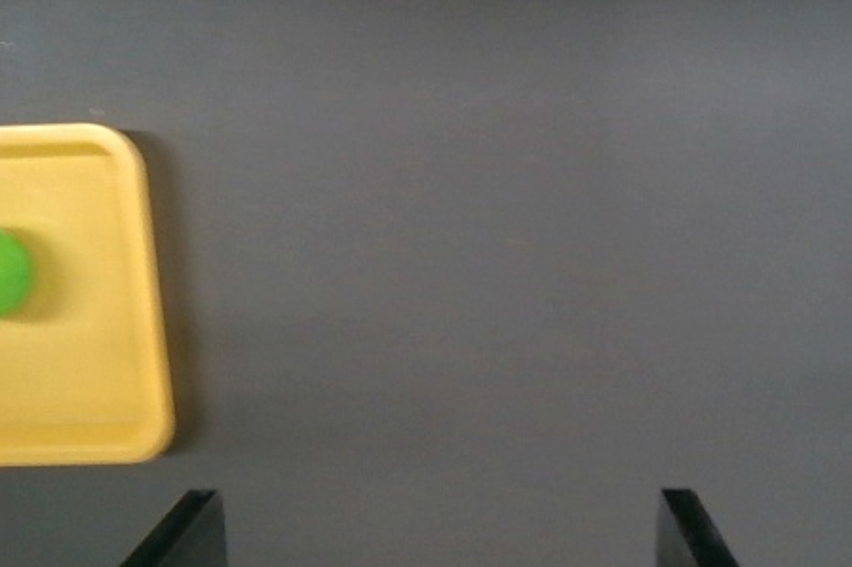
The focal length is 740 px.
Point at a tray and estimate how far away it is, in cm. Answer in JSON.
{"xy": [54, 385], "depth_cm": 59.7}
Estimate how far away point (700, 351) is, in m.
0.59
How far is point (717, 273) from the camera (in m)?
0.58
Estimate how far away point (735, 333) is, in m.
0.58
